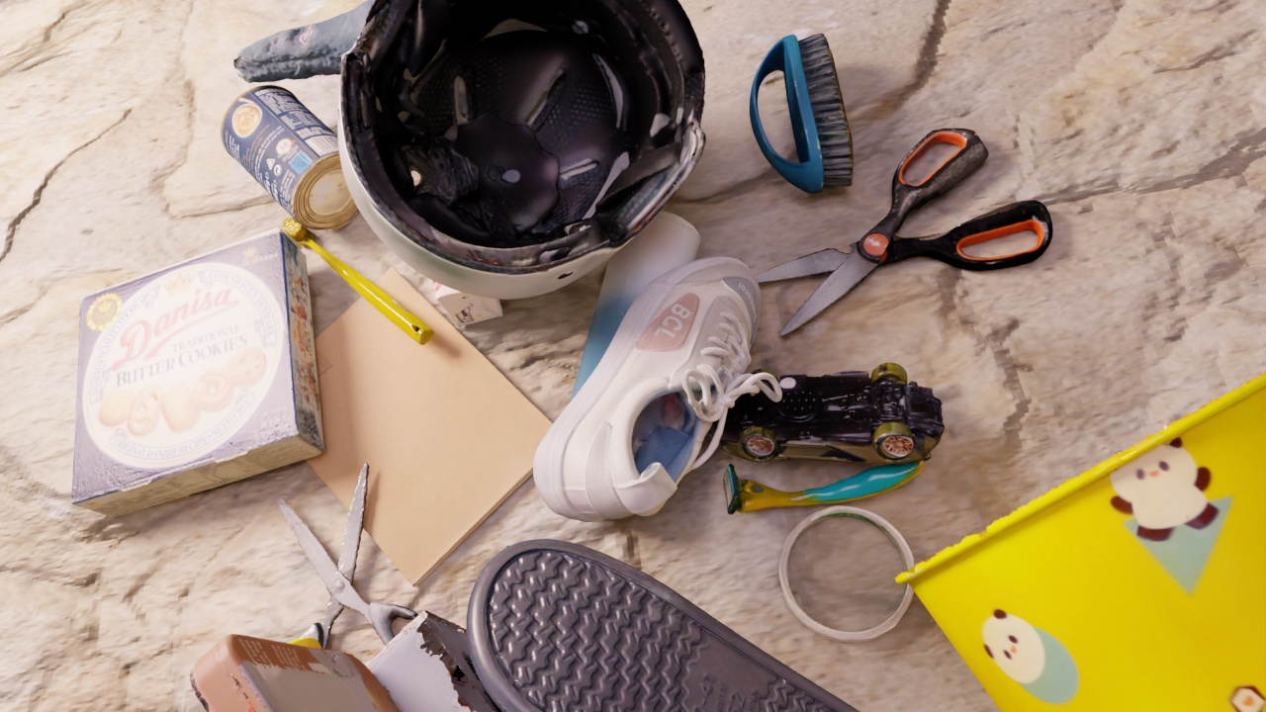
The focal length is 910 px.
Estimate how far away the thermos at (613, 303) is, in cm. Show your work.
Opposite edges: (701, 242), (572, 390)
True size parallel to the image plane ~ 14.0 cm
Apparent size = sqrt((701 - 572)**2 + (390 - 242)**2) = 196 px
Distance from the camera = focal length * true size / apparent size = 910 * 14.0 / 196 = 65.0 cm
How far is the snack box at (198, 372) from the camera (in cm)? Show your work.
Opposite edges: (296, 245), (74, 503)
True size parallel to the image plane ~ 26.1 cm
Apparent size = sqrt((296 - 74)**2 + (503 - 245)**2) = 340 px
Distance from the camera = focal length * true size / apparent size = 910 * 26.1 / 340 = 69.9 cm
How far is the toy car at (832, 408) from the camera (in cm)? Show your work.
Opposite edges: (724, 426), (941, 409)
True size parallel to the image plane ~ 14.6 cm
Apparent size = sqrt((941 - 724)**2 + (426 - 409)**2) = 218 px
Distance from the camera = focal length * true size / apparent size = 910 * 14.6 / 218 = 60.9 cm
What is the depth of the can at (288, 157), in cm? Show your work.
Opposite edges: (235, 98), (353, 217)
True size parallel to the image plane ~ 13.9 cm
Apparent size = sqrt((353 - 235)**2 + (217 - 98)**2) = 168 px
Distance from the camera = focal length * true size / apparent size = 910 * 13.9 / 168 = 75.3 cm
